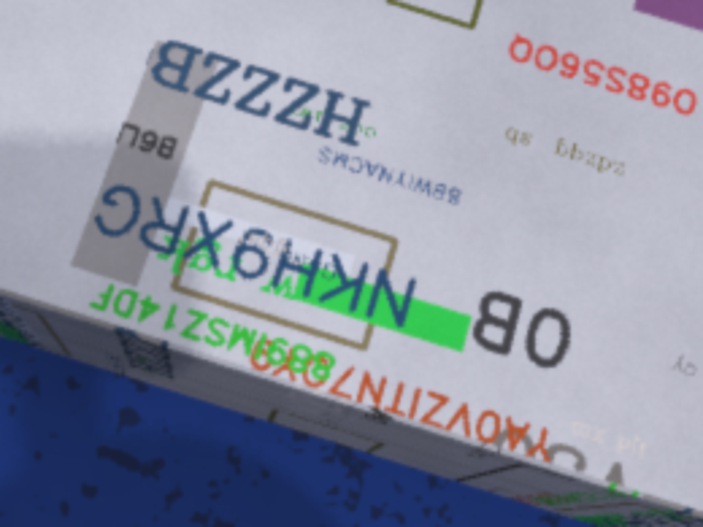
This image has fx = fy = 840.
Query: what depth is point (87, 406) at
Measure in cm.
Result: 16.8
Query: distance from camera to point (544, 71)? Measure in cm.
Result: 16.0
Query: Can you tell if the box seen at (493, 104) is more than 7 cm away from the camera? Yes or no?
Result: Yes.
